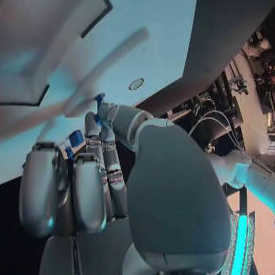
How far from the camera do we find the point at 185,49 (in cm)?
12.8

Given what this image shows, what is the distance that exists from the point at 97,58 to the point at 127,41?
0.026 metres

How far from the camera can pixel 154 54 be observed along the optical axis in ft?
0.365

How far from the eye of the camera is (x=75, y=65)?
0.225 ft

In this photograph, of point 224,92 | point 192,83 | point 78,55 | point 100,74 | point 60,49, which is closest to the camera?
point 60,49

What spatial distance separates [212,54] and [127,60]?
19.2 centimetres

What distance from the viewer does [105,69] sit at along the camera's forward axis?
9.1cm

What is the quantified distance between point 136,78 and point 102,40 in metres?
0.071

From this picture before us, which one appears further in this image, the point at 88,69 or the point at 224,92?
the point at 224,92

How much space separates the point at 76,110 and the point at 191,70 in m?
0.229

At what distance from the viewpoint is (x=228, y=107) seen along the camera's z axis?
445 mm

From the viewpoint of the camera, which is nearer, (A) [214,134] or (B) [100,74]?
(B) [100,74]

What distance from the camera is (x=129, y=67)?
0.357 feet

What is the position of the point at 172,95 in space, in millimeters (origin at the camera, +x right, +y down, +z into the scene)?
(112, -108, 333)

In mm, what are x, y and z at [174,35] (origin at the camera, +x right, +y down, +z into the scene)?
(39, -86, 95)

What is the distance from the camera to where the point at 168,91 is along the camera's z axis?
0.894 feet

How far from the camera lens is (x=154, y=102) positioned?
12.19 inches

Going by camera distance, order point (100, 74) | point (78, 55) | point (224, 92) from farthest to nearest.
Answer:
1. point (224, 92)
2. point (100, 74)
3. point (78, 55)

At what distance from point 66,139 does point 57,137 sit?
26mm

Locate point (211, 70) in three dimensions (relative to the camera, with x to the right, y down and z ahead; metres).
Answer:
(0.215, -0.160, 0.262)

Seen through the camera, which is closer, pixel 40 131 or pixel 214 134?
pixel 40 131

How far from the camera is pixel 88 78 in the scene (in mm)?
88

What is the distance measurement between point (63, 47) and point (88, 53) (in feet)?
0.088
